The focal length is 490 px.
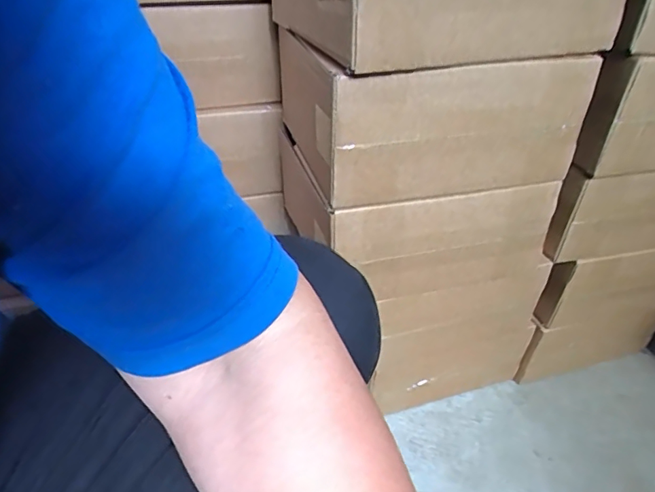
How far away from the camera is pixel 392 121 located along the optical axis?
420mm

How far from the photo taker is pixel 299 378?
0.681 ft

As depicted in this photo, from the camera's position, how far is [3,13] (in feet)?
0.497

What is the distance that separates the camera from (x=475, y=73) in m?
0.407

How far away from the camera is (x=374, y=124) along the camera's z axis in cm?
41.6

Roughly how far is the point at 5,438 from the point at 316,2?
39.7 cm

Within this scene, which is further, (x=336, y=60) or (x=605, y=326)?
(x=605, y=326)

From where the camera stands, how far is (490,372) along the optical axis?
2.362ft

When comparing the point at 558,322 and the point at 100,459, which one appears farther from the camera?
the point at 558,322

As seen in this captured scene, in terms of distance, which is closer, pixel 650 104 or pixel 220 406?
pixel 220 406

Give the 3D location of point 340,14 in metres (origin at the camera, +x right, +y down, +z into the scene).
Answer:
(0.010, -0.178, 0.378)

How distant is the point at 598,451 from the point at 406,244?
44.9 cm

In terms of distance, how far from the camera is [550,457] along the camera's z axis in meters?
0.677

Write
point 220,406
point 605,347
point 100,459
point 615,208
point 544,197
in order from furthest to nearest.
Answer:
point 605,347
point 615,208
point 544,197
point 100,459
point 220,406

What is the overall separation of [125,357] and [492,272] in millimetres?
446

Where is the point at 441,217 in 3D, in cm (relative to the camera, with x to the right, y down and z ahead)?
(11.4, -2.8, 49.2)

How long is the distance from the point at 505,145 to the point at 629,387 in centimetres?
52.6

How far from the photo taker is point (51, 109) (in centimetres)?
16.4

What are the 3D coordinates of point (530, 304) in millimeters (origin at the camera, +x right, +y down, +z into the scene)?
(266, 77, 644)

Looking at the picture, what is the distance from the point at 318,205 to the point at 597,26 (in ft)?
0.950

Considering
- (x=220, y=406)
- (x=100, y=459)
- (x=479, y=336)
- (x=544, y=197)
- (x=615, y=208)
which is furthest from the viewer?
(x=479, y=336)

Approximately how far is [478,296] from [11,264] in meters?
0.506

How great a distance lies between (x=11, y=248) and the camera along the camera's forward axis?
0.188 meters
